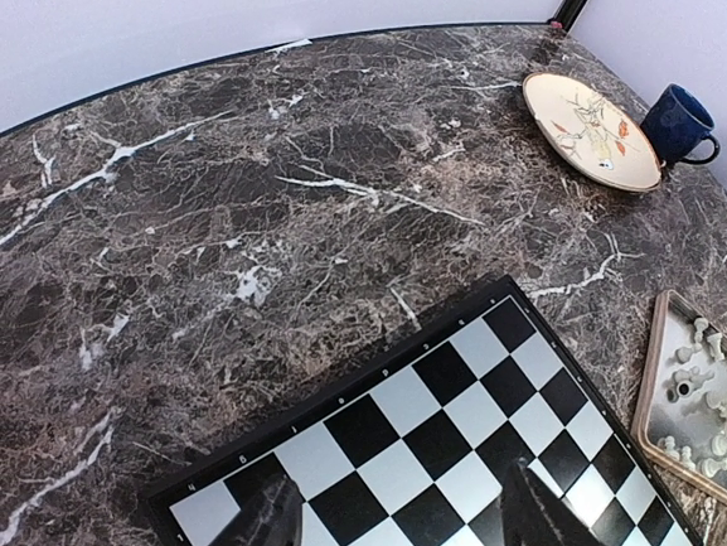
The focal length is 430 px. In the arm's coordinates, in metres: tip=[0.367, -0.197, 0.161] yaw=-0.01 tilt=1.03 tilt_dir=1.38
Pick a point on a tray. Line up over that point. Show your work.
Tray: at (687, 419)
Going straight down, the gripper lands at: (328, 506)
Offset right in the image: about 0.311 m
Offset up in the image: about 0.047 m
Image right, in the arm's axes = (cos(yaw), sin(yaw)) = (cos(-0.01), sin(-0.01)) = (1.000, -0.010)
Image up, in the arm's axes = (-sin(yaw), cos(yaw)) = (0.010, 1.000)
Move = offset right * image right + offset up * image up = 0.311 * (1.000, -0.010) + 0.047 * (0.010, 1.000) = (0.311, 0.044) m
Goal = tip + move = (0.367, -0.197) + (0.311, 0.044) = (0.678, -0.153) m
Distance to move = sqrt(0.311^2 + 0.044^2) = 0.314 m
Lined up to begin with (within 0.02 m)? 0.314 >= 0.02, so no
